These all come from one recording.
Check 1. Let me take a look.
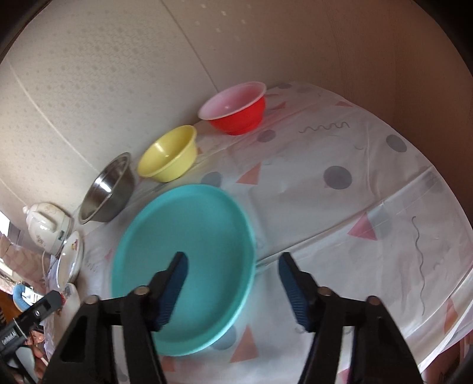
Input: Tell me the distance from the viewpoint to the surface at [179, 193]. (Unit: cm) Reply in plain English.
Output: 24 centimetres, roughly.
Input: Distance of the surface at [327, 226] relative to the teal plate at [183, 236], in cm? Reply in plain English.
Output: I'd say 15 centimetres.
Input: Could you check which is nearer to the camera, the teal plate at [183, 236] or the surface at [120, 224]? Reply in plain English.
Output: The teal plate at [183, 236] is in front.
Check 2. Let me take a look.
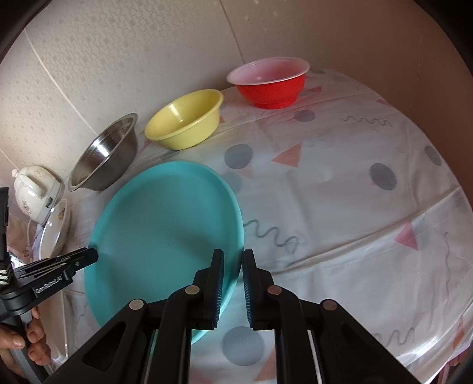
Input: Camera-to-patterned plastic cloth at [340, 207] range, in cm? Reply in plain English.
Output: The depth is 13 centimetres.
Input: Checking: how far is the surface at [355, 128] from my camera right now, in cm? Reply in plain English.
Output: The camera is 16 centimetres from the surface at [355, 128].
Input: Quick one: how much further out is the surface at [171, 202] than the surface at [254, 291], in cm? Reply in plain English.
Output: by 10 centimetres
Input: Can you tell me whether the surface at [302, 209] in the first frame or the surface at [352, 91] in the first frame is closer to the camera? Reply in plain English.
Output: The surface at [302, 209] in the first frame is nearer the lens.
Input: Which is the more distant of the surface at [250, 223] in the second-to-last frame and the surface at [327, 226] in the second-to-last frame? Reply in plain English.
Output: Probably the surface at [250, 223] in the second-to-last frame.
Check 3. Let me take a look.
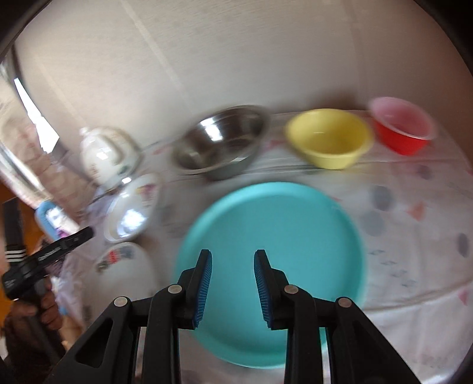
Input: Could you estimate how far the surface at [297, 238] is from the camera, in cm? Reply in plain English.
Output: The surface at [297, 238] sits about 18 centimetres away.
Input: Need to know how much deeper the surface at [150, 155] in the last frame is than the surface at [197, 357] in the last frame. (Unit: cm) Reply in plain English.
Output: 31 centimetres.
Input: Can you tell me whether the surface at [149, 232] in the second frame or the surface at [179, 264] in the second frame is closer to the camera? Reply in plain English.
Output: Pretty sure it's the surface at [179, 264] in the second frame.
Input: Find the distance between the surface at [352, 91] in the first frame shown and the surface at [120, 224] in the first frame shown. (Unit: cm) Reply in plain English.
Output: roughly 73 centimetres
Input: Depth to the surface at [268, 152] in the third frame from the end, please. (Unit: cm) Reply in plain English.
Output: It's roughly 22 centimetres from the lens.
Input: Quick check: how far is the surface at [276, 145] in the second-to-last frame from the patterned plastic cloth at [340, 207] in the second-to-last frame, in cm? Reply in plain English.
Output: Straight line: 9 centimetres.
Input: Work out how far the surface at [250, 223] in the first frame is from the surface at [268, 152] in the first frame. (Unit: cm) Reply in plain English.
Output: The distance is about 10 centimetres.
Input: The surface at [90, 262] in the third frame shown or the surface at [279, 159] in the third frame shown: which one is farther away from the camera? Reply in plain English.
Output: The surface at [90, 262] in the third frame shown is more distant.
